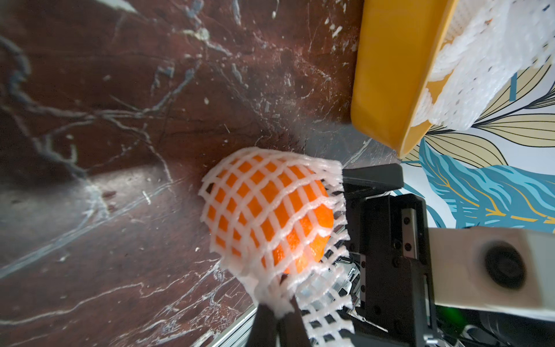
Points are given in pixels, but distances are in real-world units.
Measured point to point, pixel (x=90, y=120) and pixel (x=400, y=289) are 20.1 cm apart.
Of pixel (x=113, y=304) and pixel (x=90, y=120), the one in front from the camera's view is pixel (x=90, y=120).
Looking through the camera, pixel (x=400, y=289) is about 14.1 cm away.
